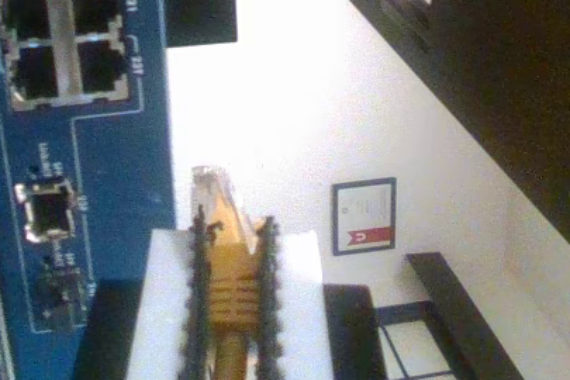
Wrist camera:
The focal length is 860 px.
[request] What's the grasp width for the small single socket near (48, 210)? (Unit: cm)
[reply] 1.2 centimeters
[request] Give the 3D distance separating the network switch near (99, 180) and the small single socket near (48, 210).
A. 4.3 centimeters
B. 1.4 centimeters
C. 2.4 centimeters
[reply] B
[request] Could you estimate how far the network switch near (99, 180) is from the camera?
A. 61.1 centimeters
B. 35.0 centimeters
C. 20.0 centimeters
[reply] C
